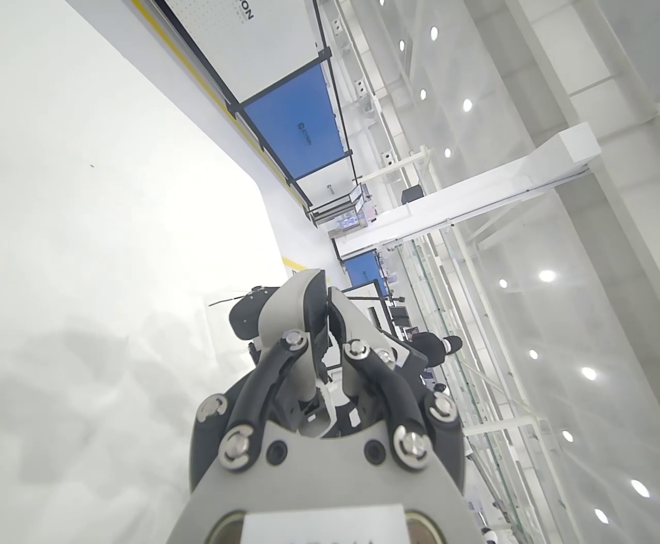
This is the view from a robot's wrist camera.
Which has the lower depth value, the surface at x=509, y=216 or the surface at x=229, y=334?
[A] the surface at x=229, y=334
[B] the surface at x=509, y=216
A
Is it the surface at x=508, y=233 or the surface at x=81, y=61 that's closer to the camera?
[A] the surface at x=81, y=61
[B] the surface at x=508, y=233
A
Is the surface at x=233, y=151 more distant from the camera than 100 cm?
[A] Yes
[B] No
A
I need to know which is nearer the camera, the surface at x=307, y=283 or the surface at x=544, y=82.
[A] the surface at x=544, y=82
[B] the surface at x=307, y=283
B
